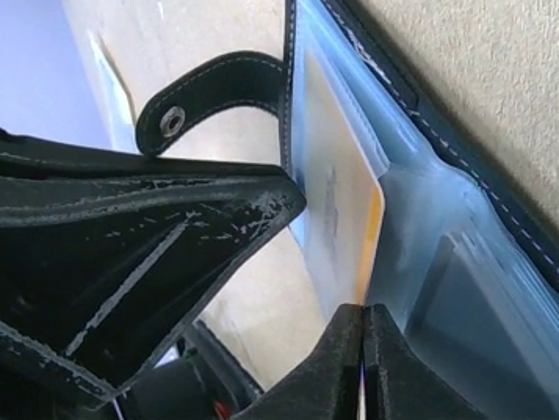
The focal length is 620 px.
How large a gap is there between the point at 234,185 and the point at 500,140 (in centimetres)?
8.7

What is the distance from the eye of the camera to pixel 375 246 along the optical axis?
143 millimetres

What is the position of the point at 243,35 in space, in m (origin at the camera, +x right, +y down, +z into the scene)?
(-0.011, -0.058, 0.213)

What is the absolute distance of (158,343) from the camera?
0.19 metres

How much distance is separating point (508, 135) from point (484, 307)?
3.2 cm

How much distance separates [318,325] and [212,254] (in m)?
0.07

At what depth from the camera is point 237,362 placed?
44.2cm

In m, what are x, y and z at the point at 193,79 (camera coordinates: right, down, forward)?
(-0.024, -0.037, 0.183)

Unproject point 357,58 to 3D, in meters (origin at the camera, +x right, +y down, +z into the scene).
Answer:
(0.017, -0.033, 0.136)

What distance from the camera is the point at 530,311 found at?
0.10 meters

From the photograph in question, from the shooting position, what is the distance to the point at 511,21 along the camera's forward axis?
0.317 ft

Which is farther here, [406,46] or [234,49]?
[234,49]

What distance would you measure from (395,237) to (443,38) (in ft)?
0.14

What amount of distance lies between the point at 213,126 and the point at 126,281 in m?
0.13

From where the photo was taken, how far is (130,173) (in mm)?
176

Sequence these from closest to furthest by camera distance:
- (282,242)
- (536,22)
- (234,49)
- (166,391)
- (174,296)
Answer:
(536,22)
(174,296)
(234,49)
(282,242)
(166,391)

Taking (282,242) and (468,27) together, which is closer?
(468,27)

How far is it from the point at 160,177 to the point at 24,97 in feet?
1.92

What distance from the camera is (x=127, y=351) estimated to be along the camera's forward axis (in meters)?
0.18

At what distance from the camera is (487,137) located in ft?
0.36

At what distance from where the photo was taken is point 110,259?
17.3 cm

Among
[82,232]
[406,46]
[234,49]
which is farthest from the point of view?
[234,49]

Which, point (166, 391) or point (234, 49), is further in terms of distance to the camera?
point (166, 391)
